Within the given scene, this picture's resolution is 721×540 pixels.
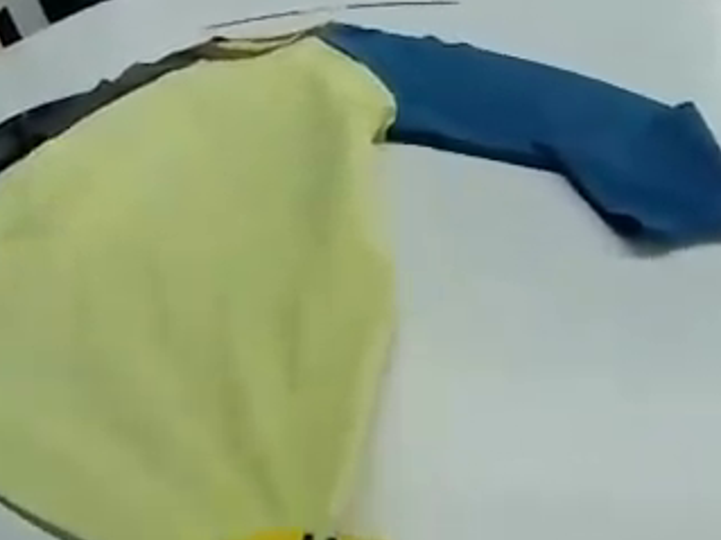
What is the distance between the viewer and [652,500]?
11.5 cm

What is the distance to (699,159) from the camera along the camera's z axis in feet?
0.688

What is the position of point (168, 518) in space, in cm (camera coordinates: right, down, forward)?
(-6.1, 8.0, 13.0)

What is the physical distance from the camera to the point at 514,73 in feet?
0.991

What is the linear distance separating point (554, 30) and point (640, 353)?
0.332 m

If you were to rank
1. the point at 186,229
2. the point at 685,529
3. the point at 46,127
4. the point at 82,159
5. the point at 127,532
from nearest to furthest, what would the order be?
1. the point at 685,529
2. the point at 127,532
3. the point at 186,229
4. the point at 82,159
5. the point at 46,127

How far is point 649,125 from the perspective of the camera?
24.3 centimetres

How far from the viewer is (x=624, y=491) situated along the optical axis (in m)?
0.119

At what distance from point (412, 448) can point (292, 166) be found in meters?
0.166

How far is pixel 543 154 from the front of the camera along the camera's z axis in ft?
0.753

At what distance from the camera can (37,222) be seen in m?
0.267

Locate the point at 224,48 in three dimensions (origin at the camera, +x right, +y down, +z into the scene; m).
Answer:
(-0.123, -0.214, 0.405)

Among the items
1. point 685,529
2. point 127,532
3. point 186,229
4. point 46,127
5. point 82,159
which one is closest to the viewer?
point 685,529

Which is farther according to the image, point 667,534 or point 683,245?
point 683,245

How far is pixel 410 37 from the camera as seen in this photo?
366 millimetres

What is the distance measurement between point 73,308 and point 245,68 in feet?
0.818

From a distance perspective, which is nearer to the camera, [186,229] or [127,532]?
[127,532]

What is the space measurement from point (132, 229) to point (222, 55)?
238 millimetres

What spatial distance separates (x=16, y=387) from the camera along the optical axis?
0.176 metres

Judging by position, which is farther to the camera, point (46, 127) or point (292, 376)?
point (46, 127)

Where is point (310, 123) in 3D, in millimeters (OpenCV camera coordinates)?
(-29, -90, 280)

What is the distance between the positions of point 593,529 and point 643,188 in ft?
0.536

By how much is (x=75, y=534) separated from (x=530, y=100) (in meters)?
0.322
